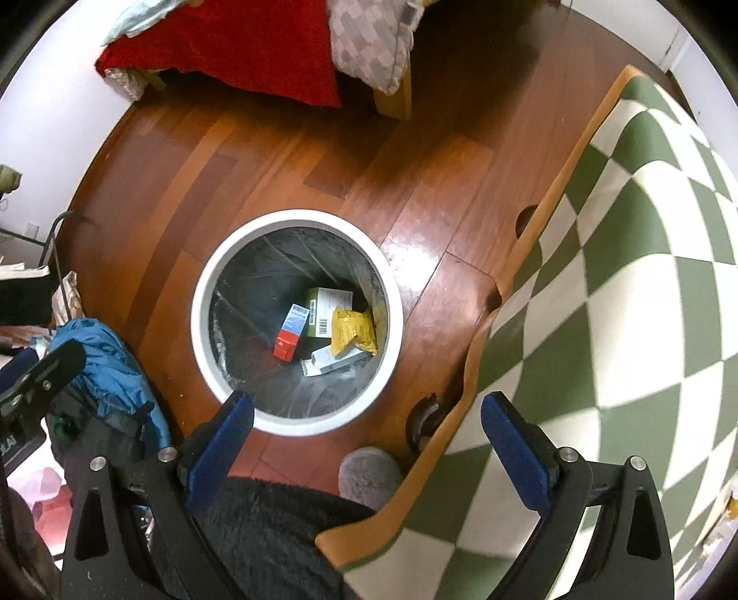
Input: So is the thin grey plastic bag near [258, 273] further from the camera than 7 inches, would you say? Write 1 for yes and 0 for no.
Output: 1
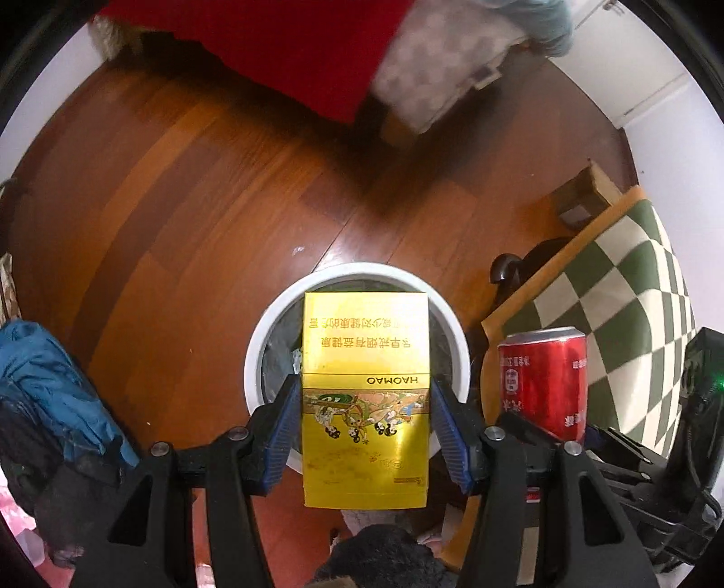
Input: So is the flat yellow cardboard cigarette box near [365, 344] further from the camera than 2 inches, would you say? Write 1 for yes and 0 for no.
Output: 1
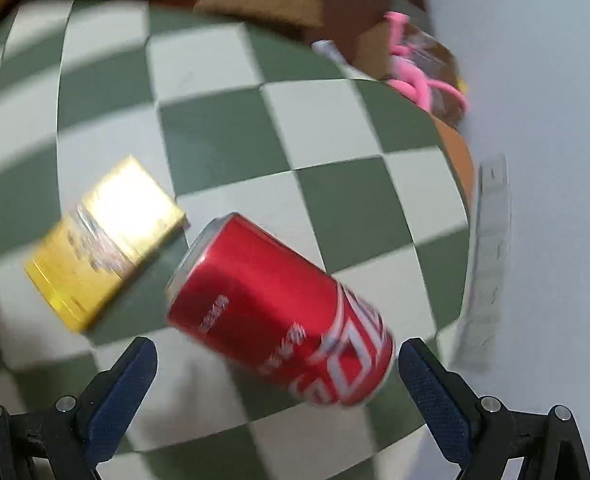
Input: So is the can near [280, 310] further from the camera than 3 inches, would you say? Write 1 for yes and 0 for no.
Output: 1
